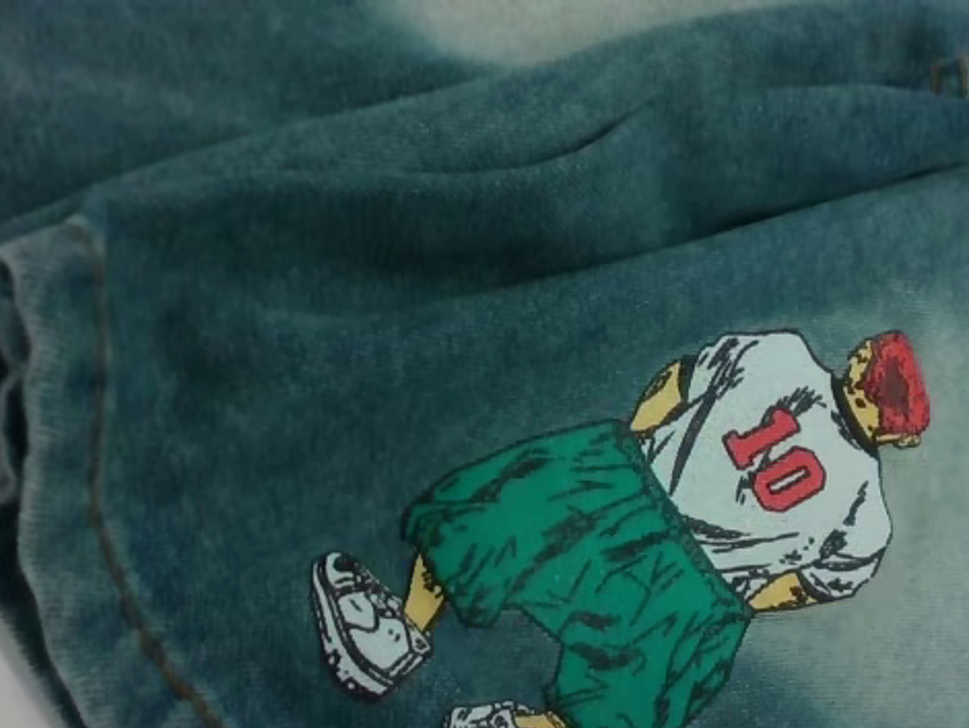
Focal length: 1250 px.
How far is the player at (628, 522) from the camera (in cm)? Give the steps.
Actual span ≈ 5.5 cm
Edge pixels: (581, 427), (714, 694)
Span in the image = √((714 − 581)² + (694 − 427)²) = 298 px
Depth = focal length × actual span ÷ span in the image = 1250 × 5.5 ÷ 298 = 23.1 cm
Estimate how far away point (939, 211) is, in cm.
28.6
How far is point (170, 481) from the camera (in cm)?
19.1
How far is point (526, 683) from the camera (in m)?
0.213
